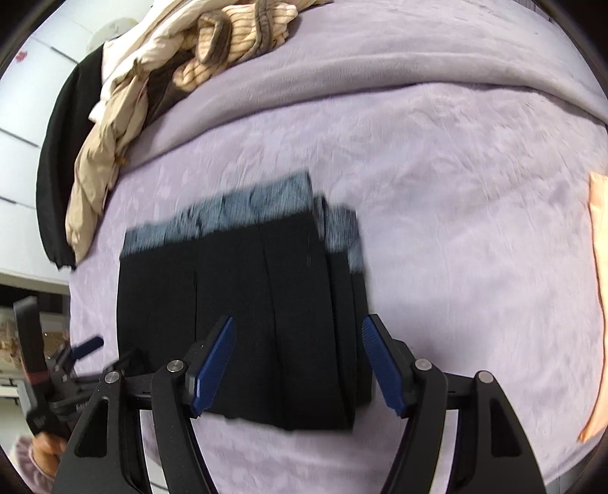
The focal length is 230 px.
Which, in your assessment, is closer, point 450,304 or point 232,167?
point 450,304

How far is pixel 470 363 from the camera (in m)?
0.141

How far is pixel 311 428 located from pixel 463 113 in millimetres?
318

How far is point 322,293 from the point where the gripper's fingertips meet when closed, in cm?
3.4

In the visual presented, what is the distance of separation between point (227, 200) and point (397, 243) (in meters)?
0.147

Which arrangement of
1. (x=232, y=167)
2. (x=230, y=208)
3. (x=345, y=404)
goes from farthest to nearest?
(x=232, y=167) > (x=230, y=208) > (x=345, y=404)

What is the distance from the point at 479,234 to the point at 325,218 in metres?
0.137

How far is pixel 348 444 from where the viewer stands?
0.524 ft

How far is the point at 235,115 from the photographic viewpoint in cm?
26.3

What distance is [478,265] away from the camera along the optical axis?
15.5 cm

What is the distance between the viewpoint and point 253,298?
0.169 meters

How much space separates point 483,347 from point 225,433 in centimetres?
27.5

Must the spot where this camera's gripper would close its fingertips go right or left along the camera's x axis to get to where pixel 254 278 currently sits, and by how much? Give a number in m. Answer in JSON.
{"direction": "left", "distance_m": 0.035}

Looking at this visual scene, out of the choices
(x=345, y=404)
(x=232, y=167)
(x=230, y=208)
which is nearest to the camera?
(x=345, y=404)

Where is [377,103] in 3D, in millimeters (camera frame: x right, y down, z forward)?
(82, -163, 197)

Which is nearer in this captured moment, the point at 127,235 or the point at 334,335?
the point at 334,335

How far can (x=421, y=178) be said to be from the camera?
18.0 centimetres

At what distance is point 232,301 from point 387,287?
0.124 metres

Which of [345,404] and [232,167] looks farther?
[232,167]

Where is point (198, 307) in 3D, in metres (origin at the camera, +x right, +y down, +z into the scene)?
(-0.086, 0.043, 0.184)

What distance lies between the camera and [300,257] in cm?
16.6

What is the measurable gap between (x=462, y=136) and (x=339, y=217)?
15.7 centimetres

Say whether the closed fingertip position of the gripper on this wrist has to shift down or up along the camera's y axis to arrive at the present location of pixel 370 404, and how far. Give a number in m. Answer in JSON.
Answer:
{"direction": "down", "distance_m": 0.087}

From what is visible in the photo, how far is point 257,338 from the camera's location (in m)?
0.160

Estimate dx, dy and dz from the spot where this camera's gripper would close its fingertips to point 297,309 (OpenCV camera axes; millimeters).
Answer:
(-3, -1, 30)

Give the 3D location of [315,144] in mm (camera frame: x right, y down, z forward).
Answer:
(16, -114, 216)

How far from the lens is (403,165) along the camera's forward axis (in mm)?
186
